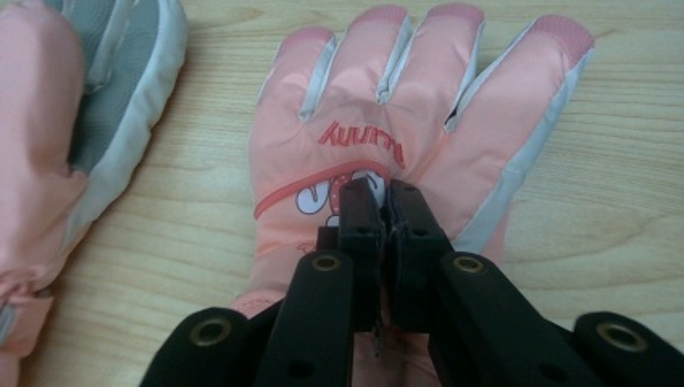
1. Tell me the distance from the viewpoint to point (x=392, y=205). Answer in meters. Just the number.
0.09
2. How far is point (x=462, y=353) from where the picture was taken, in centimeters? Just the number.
6
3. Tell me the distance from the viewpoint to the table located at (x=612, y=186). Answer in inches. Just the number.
6
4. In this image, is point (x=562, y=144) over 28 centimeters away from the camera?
no
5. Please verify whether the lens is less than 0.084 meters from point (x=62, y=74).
no
